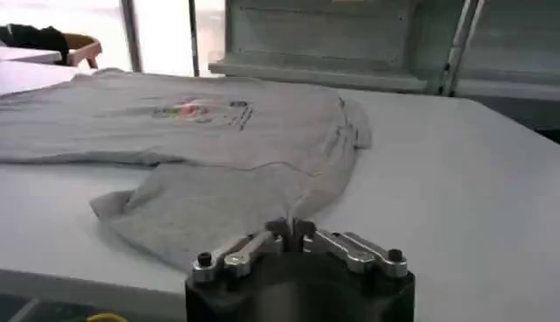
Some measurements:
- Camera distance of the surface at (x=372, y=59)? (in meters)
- around 1.489 m
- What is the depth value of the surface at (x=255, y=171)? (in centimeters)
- around 29.9 cm
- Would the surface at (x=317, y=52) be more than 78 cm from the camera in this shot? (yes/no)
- yes
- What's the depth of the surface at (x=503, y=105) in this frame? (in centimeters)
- around 149.1 cm
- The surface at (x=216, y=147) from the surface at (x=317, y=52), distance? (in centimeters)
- around 130.9 cm
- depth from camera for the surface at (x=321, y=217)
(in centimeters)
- around 24.9 cm
